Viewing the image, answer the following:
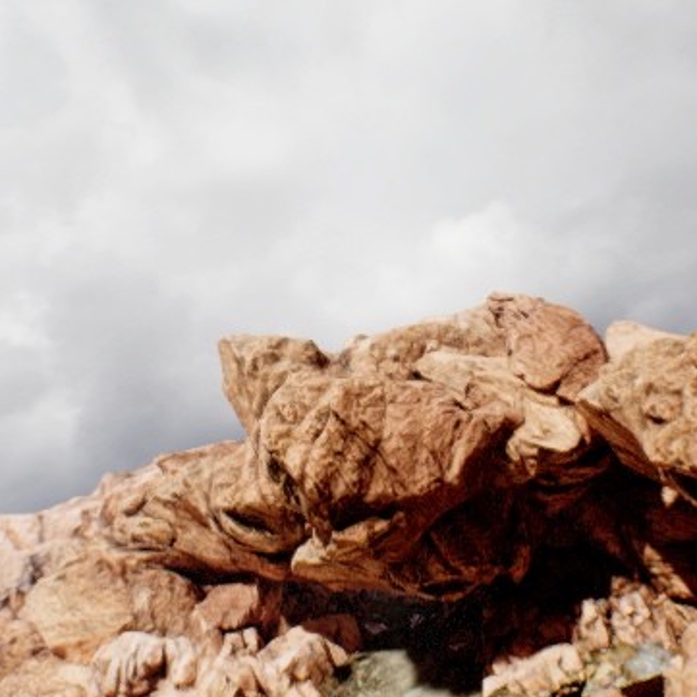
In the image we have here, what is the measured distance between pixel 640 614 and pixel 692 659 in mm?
35995

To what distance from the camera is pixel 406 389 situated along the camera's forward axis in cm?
6469

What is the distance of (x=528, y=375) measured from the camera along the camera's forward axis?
69.6 meters

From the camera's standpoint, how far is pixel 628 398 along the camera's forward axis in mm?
54615

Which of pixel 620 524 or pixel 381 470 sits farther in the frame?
pixel 620 524

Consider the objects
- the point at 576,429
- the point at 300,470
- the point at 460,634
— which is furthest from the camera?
the point at 460,634

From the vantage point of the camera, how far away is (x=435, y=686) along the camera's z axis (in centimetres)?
7651

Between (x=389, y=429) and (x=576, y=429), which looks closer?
(x=389, y=429)

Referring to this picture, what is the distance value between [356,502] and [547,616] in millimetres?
28406

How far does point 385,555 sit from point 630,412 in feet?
92.2

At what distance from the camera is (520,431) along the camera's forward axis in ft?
220

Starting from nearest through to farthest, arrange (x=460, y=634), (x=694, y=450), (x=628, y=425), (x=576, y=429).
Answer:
(x=694, y=450), (x=628, y=425), (x=576, y=429), (x=460, y=634)

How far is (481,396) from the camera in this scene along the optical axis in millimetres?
68828

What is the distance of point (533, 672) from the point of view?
68.1 m

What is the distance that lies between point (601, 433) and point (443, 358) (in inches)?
726

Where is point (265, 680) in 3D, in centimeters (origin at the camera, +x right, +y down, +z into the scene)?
(-1019, 3954, 8393)

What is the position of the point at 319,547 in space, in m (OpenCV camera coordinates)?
(-3.48, 23.08, 80.11)

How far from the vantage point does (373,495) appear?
6088cm

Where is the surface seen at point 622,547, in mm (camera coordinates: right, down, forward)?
(31285, 21657, 75478)

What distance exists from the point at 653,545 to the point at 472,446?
2841cm

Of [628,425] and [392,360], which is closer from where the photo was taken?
[628,425]

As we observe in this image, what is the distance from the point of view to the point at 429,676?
79.3 m

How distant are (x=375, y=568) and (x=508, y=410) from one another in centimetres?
2378
